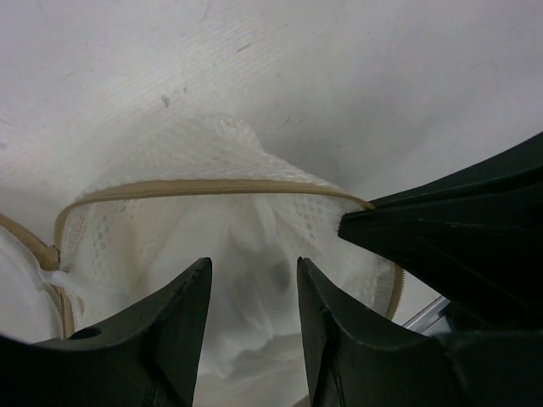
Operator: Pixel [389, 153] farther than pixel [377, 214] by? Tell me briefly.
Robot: The difference in camera distance, pixel [389, 153] minus pixel [377, 214], is 123 mm.
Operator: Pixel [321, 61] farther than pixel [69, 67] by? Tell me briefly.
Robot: The difference in camera distance, pixel [321, 61] minus pixel [69, 67], is 45 mm.
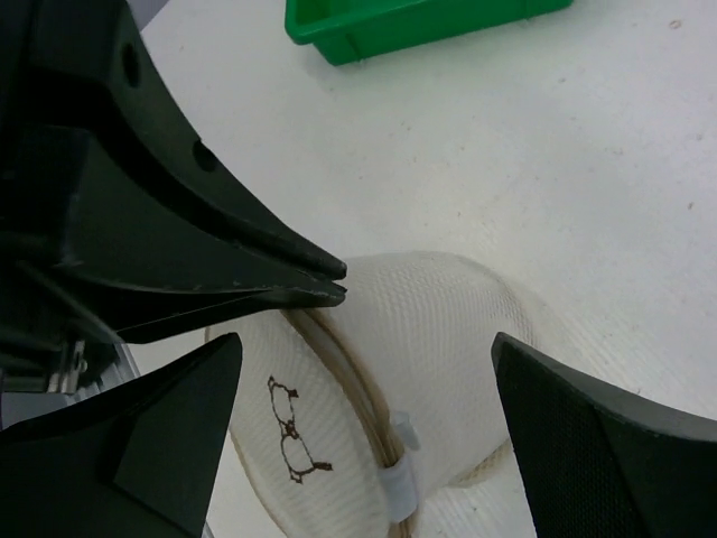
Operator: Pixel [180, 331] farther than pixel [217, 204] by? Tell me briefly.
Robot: The difference in camera distance, pixel [180, 331] minus pixel [217, 204], is 40 mm.
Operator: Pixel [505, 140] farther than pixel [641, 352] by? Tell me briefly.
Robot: The difference in camera distance, pixel [505, 140] minus pixel [641, 352], is 63 mm.
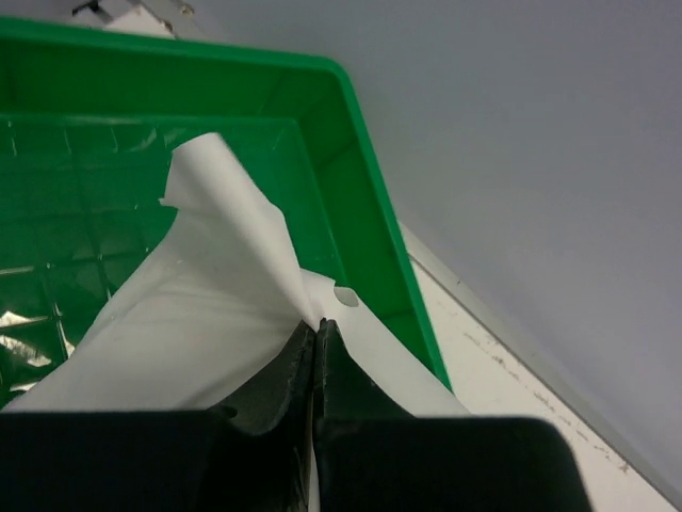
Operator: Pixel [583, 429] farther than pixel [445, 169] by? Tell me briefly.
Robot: The difference in camera distance, pixel [583, 429] minus pixel [445, 169], is 119 mm.
